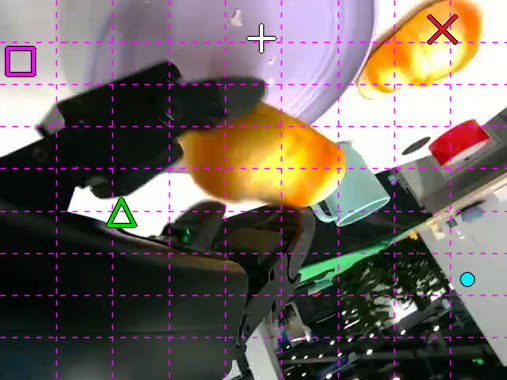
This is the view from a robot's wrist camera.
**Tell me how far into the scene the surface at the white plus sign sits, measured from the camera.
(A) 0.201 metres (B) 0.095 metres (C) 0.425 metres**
(A)

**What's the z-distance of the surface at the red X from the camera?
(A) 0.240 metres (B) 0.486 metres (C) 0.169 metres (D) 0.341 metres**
(A)

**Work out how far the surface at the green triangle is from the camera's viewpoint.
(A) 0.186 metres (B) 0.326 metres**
(B)

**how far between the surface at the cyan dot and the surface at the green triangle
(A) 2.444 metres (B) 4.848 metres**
(A)

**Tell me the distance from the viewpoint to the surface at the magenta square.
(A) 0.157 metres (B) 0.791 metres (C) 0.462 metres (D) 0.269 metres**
(A)

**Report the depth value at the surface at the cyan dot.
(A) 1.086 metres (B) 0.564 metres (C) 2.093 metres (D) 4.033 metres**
(C)

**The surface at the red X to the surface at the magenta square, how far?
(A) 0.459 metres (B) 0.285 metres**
(B)

